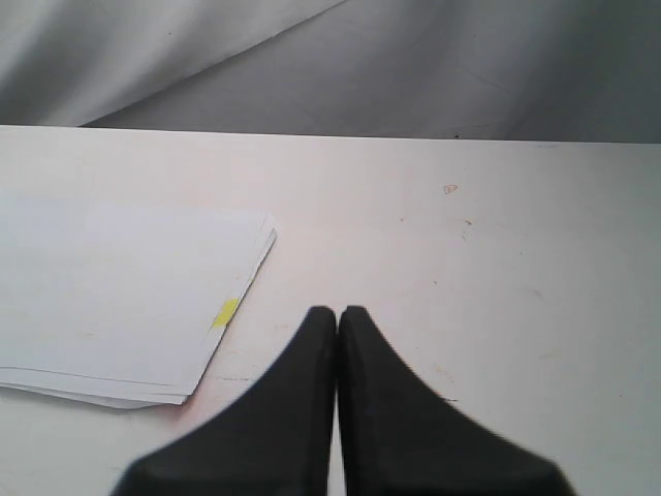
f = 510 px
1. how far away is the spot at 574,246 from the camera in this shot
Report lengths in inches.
Its depth is about 17.8 inches.
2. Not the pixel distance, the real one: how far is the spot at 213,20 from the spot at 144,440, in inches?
I get 28.9 inches.
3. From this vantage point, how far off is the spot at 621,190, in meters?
0.534 meters.
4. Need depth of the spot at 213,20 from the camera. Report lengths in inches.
That's 33.7 inches.
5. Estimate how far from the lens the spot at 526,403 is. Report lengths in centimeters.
The camera is 31.5 centimeters from the spot at 526,403.
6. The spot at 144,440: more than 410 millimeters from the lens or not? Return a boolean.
False
